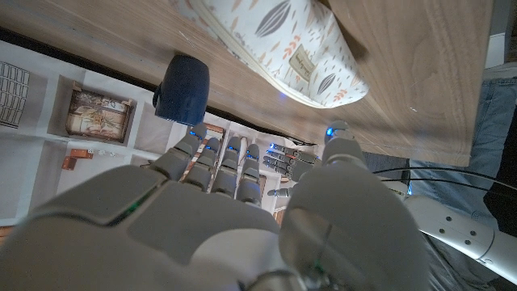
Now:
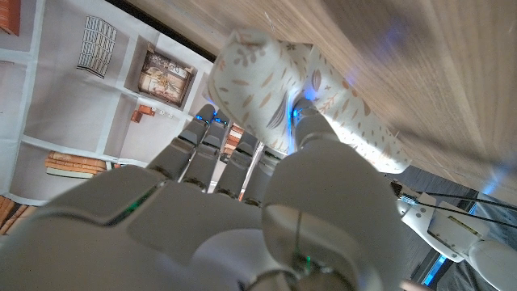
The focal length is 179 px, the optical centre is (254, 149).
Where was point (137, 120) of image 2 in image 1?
[71, 167]
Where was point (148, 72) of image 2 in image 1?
[77, 112]
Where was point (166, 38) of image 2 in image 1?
[95, 74]
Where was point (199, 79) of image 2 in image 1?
[141, 110]
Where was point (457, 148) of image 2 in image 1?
[374, 124]
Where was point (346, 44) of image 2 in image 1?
hidden
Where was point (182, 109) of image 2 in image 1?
[125, 145]
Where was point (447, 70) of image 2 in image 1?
hidden
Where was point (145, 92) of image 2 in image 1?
[76, 134]
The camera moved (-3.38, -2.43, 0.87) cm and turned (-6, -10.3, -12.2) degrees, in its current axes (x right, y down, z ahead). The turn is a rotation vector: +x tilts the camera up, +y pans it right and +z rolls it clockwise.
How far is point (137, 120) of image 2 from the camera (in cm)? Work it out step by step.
In image 1: (71, 167)
Lens distortion: small
Without the rotation = (71, 167) rotated by (6, 10.3, 12.2) degrees = (128, 117)
Shift in x = 128 - 137 = -9 px, too small to triangulate
Estimated depth ≈ 56.3 cm
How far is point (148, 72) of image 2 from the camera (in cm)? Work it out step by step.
In image 1: (77, 112)
Lens distortion: small, but non-square pixels can throw off triangulation
Estimated depth ≈ 53.3 cm
